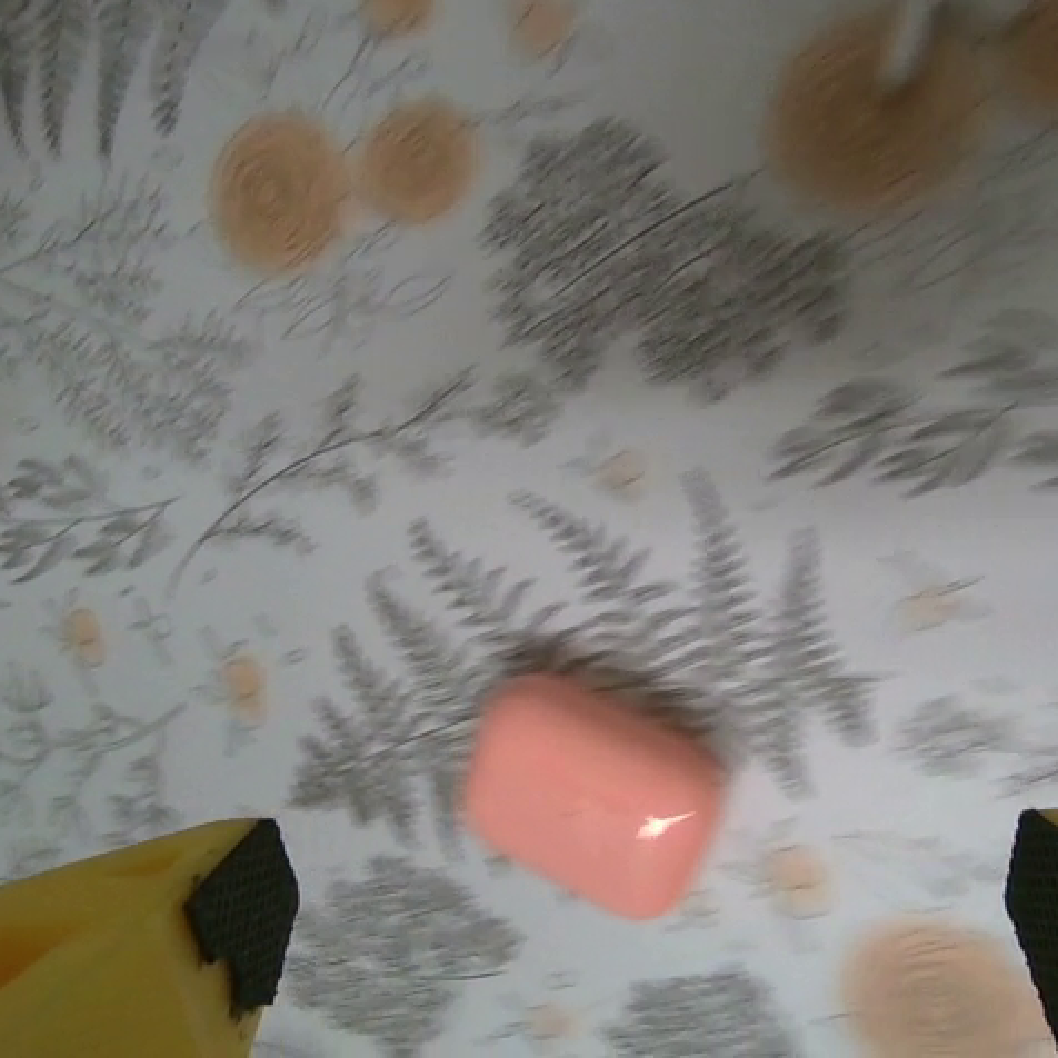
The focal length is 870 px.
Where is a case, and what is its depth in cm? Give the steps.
Pixel: (592, 796)
Opposite edges: (476, 737), (705, 852)
Size in the image = √((705 − 476)² + (852 − 737)²) = 256 px
True size ≈ 5.8 cm
Distance = focal length × true size / size in the image = 870 × 5.8 / 256 = 19.7 cm
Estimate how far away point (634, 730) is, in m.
0.195
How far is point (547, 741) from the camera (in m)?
0.194
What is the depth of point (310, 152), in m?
0.217
